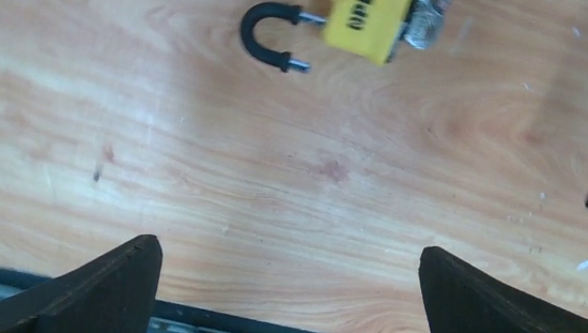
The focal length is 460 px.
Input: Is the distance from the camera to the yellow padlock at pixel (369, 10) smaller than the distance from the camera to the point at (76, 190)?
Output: Yes.
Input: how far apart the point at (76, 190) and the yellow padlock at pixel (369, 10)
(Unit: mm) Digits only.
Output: 190
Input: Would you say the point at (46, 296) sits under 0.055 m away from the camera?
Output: No.
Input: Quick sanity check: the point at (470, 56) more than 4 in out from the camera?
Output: Yes.
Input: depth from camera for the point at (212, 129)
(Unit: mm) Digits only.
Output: 265
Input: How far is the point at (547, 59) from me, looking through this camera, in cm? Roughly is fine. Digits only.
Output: 28
